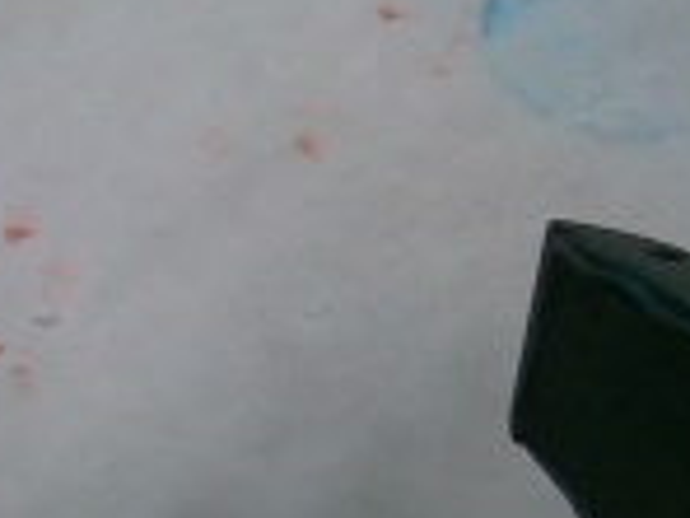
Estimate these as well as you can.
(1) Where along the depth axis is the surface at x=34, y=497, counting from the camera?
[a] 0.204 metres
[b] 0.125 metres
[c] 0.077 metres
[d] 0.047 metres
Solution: [b]
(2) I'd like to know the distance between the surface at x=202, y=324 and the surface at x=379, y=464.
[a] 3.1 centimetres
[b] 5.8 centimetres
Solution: [a]
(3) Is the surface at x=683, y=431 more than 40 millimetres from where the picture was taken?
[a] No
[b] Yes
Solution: [b]
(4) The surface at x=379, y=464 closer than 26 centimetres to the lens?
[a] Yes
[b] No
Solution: [a]
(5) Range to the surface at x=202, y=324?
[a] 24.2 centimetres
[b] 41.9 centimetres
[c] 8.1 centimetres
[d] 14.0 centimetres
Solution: [d]
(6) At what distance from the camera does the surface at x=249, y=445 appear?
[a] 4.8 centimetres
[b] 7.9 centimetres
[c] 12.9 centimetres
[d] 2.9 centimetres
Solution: [c]
